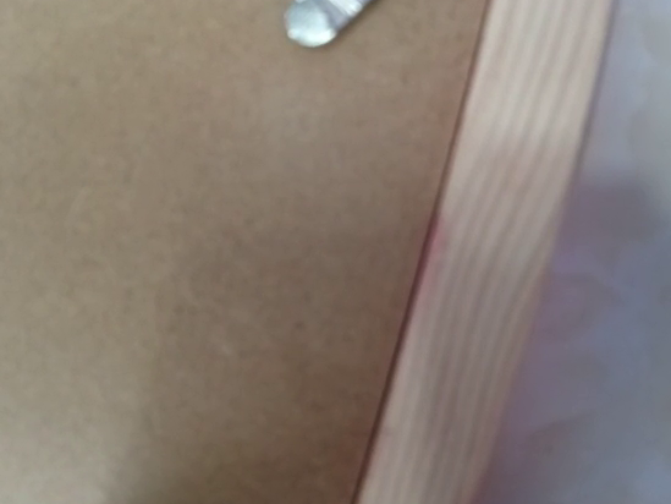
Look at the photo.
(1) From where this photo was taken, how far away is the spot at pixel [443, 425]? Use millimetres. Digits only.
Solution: 84
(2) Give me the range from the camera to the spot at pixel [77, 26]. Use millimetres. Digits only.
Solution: 94
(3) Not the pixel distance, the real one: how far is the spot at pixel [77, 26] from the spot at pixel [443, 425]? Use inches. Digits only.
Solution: 3.3
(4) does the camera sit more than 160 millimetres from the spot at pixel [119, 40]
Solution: no
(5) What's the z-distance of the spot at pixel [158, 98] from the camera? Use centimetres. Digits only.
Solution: 9.2
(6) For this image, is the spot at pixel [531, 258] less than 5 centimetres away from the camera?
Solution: no
